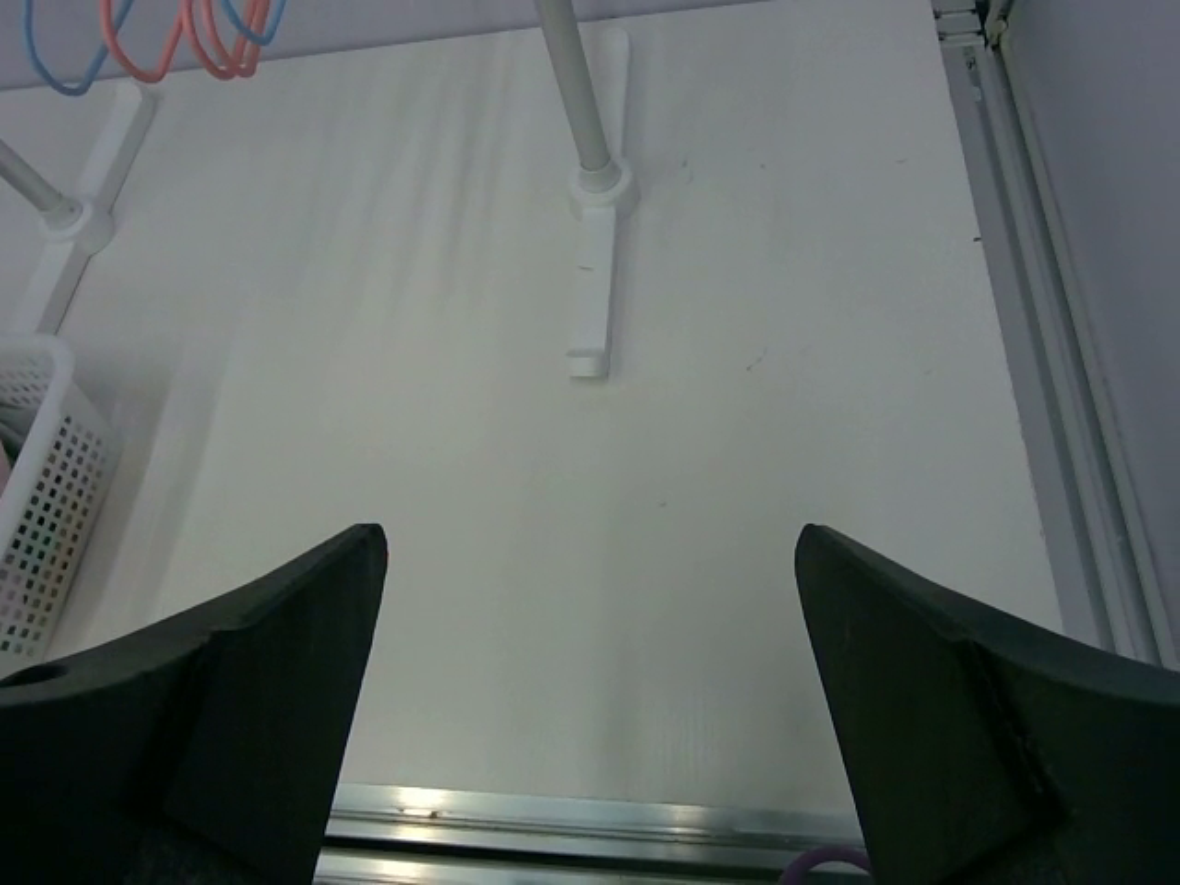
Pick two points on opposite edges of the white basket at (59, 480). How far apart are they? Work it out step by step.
Physical size ≈ 19.9 cm
Edges: (58, 618), (59, 342)
Apparent size = √((59 − 58)² + (618 − 342)²) = 276 px
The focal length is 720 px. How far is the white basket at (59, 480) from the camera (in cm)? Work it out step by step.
Depth = focal length × physical size ÷ apparent size = 720 × 19.9 ÷ 276 = 51.9 cm
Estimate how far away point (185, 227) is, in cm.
68.4
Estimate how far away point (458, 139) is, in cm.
67.7
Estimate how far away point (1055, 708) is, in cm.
6.7
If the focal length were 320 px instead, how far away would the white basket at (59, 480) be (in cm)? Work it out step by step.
Depth = focal length × physical size ÷ apparent size = 320 × 19.9 ÷ 276 = 23.1 cm
